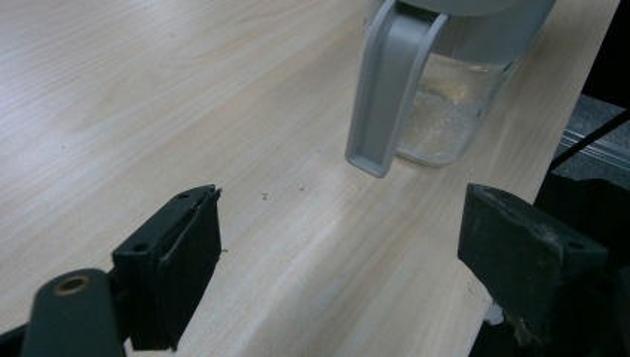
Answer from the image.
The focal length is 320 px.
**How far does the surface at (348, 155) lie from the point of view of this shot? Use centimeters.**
15.2 cm

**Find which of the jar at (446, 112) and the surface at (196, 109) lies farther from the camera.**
the surface at (196, 109)

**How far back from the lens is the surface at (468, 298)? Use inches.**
5.5 in

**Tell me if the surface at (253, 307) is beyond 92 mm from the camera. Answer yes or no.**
yes

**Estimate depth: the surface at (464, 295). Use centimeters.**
14.1 cm

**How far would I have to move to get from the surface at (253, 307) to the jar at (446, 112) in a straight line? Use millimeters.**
126 mm

